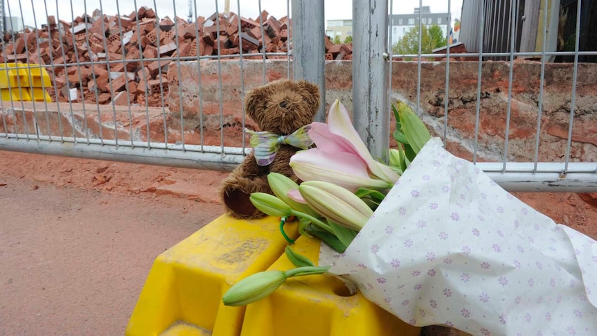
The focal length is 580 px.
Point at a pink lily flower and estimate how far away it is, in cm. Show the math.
Pixel: (341, 156)
Edge pixels: (308, 134), (391, 186)
Span in the image = √((391 - 308)² + (186 - 134)²) = 98 px
Physical span ≈ 12.8 cm
Distance from the camera = focal length · physical span / span in the image = 580 · 12.8 / 98 = 75.8 cm
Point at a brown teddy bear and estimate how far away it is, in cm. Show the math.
Pixel: (271, 142)
Edge pixels: (235, 217), (300, 81)
Span in the image = √((300 - 235)² + (217 - 81)²) = 151 px
Physical span ≈ 24.7 cm
Distance from the camera = focal length · physical span / span in the image = 580 · 24.7 / 151 = 94.9 cm
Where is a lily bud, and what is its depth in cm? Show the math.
Pixel: (336, 204)
Edge pixels: (299, 186), (368, 219)
Span in the image = √((368 - 299)² + (219 - 186)²) = 76 px
Physical span ≈ 9.0 cm
Distance from the camera = focal length · physical span / span in the image = 580 · 9.0 / 76 = 68.7 cm
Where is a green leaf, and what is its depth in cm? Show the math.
Pixel: (413, 128)
Edge pixels: (399, 100), (420, 149)
Span in the image = √((420 - 399)² + (149 - 100)²) = 53 px
Physical span ≈ 7.0 cm
Distance from the camera = focal length · physical span / span in the image = 580 · 7.0 / 53 = 76.6 cm
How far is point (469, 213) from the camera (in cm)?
63.1
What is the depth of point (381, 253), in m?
0.621
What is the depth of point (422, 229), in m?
0.621
